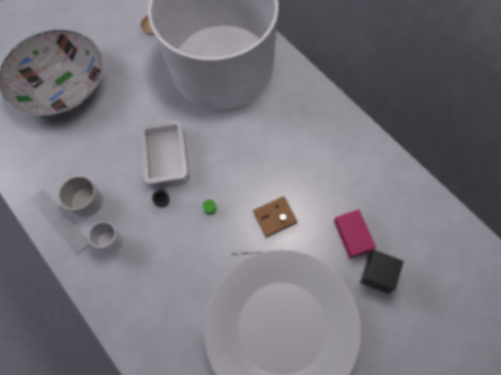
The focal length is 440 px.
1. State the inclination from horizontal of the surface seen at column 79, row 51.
about 43 degrees
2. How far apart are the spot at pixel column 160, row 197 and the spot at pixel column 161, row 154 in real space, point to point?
about 8.7 cm
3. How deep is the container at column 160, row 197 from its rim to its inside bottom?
about 1.5 cm
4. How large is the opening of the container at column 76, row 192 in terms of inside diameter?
about 6.0 cm
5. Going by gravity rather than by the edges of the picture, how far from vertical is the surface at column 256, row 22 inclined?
about 2 degrees
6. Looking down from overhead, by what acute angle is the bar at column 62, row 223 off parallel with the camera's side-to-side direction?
about 46 degrees
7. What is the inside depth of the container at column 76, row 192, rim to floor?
about 4.7 cm
